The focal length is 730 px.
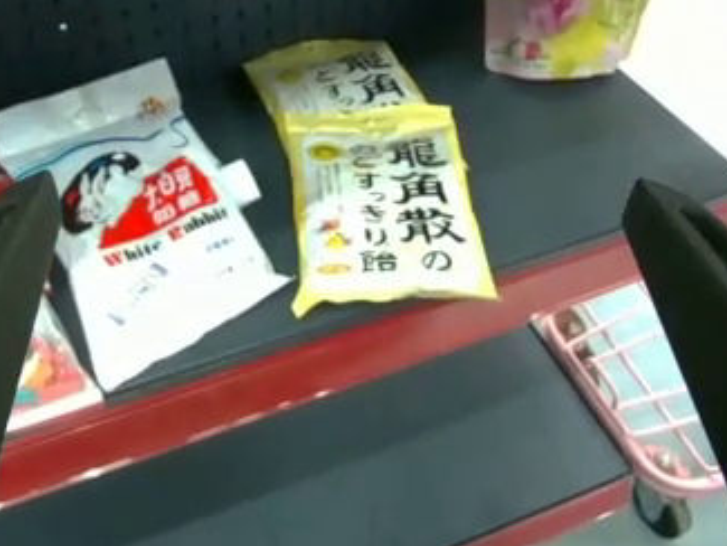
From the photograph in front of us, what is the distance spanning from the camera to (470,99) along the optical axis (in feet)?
2.040

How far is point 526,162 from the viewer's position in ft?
1.891

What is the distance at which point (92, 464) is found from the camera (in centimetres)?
42.6

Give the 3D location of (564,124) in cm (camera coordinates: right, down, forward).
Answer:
(16.4, -12.2, 61.1)

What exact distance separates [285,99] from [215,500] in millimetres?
432

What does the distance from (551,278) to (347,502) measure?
0.385 m

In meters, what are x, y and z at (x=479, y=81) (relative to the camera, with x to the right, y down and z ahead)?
(0.100, -0.166, 0.638)

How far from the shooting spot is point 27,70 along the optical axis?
0.544 meters

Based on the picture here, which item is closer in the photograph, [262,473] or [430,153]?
[430,153]

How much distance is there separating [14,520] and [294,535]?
28.7 centimetres

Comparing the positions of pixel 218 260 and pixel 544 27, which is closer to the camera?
pixel 218 260

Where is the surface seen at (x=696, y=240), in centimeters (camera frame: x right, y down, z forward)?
(4.9, -0.5, 11.4)

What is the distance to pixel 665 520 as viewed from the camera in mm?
881

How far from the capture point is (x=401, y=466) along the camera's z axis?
2.671ft

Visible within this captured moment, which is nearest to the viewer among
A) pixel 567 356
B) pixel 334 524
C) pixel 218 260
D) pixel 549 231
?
pixel 218 260

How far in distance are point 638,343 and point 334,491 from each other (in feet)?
1.759

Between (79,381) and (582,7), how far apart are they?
1.593ft

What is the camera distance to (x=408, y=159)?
534mm

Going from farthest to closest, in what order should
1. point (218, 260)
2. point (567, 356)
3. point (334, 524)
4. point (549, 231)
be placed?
point (567, 356) → point (334, 524) → point (549, 231) → point (218, 260)

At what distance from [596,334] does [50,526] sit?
2.280ft

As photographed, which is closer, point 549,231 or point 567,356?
point 549,231

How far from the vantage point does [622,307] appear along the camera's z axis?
3.722 ft

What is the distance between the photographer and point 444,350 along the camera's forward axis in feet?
1.627
